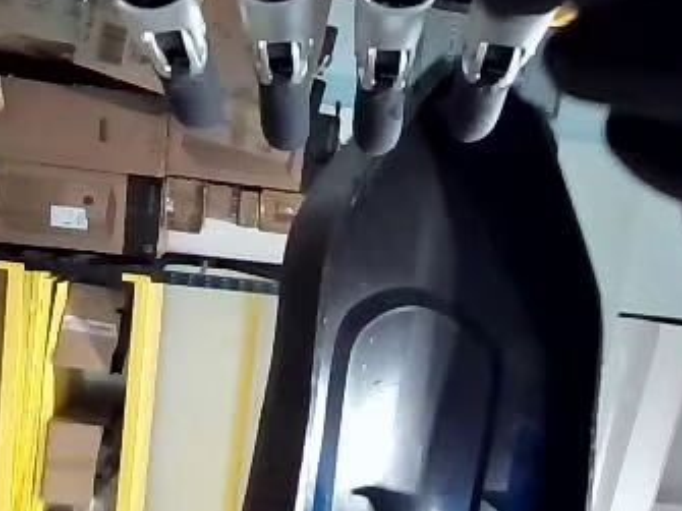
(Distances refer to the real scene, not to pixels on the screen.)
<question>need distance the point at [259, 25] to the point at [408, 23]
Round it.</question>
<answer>0.03 metres</answer>
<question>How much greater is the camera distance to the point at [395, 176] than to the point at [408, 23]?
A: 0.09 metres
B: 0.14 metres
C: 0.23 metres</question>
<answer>A: 0.09 metres</answer>
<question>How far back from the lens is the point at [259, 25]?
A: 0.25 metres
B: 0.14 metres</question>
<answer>B: 0.14 metres</answer>
